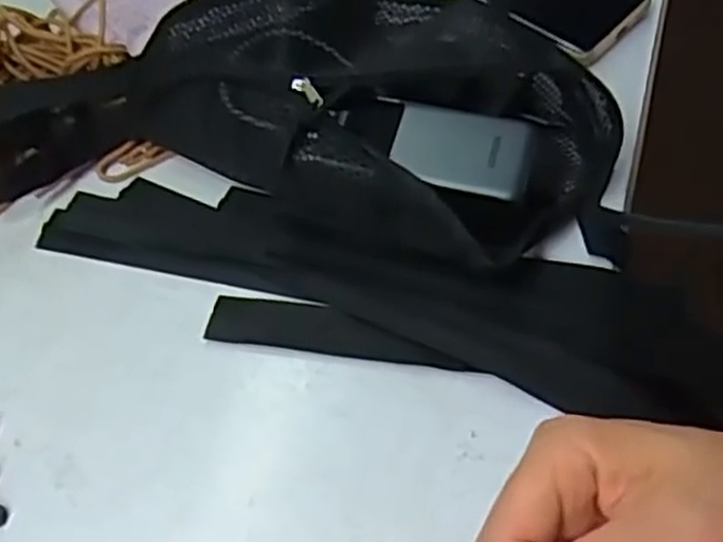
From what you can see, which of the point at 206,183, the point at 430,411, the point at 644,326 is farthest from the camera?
the point at 206,183

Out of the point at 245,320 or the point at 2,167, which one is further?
the point at 2,167

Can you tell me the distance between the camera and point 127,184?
0.487 m

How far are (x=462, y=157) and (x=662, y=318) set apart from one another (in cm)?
14.3

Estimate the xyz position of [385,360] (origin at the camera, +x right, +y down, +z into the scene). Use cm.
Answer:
(1.3, 4.6, 40.8)

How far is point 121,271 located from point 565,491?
29.3cm

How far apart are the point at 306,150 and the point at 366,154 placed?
0.114ft

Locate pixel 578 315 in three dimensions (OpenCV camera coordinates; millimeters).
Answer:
(116, 24, 426)

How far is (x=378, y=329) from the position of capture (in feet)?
1.367

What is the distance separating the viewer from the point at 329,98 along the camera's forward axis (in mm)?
430

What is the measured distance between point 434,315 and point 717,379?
15.1cm

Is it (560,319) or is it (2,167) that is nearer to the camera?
(560,319)

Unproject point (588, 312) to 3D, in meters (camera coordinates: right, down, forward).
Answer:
(0.122, 0.023, 0.427)

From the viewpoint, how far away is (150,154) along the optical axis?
19.35 inches

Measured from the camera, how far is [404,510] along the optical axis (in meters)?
0.371

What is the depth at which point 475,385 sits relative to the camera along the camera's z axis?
397mm

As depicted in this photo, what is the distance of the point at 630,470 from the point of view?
0.252m

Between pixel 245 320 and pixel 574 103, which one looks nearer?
pixel 245 320

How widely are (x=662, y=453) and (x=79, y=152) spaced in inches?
15.14

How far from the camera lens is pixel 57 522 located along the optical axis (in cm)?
37.3

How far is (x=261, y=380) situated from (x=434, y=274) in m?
0.109

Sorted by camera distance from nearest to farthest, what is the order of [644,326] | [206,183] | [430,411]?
1. [430,411]
2. [644,326]
3. [206,183]

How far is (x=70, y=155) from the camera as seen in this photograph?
48.6 centimetres
